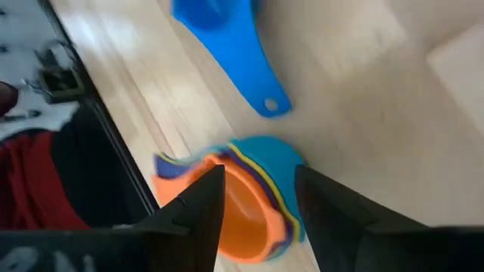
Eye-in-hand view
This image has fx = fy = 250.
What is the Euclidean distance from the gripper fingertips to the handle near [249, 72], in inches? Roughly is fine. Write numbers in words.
four inches
